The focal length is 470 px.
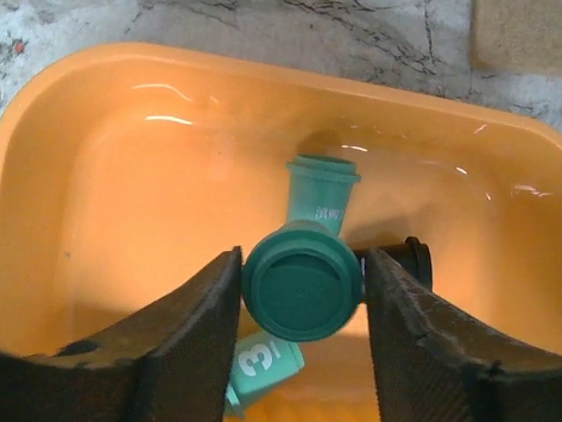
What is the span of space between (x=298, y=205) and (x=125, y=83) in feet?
0.293

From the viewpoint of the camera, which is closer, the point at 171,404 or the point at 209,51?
the point at 171,404

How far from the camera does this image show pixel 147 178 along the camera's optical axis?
0.229 metres

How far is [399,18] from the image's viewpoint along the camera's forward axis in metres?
0.246

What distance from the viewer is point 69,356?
0.074m

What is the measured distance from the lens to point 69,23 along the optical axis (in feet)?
0.741

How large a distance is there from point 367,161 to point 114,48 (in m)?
0.132

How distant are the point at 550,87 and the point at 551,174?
8.5cm

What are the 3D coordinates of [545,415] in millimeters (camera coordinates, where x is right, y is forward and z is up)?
(24, 41, -19)

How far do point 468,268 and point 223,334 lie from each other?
177mm

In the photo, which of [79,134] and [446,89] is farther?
[446,89]

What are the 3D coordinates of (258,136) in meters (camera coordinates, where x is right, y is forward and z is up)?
(-0.011, 0.233, 0.037)

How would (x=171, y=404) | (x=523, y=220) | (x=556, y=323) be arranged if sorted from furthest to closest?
(x=523, y=220), (x=556, y=323), (x=171, y=404)

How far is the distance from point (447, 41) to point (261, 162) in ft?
0.404

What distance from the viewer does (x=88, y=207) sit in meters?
0.225

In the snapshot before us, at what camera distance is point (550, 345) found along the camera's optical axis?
0.209m

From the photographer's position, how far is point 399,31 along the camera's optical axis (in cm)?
24.6

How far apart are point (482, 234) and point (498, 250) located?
12mm

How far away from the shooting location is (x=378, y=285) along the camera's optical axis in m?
0.116

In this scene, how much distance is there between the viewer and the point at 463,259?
0.253m

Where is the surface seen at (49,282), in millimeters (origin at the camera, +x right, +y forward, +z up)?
(-103, 213, -32)

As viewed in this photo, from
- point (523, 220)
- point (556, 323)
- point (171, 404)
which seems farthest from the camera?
point (523, 220)
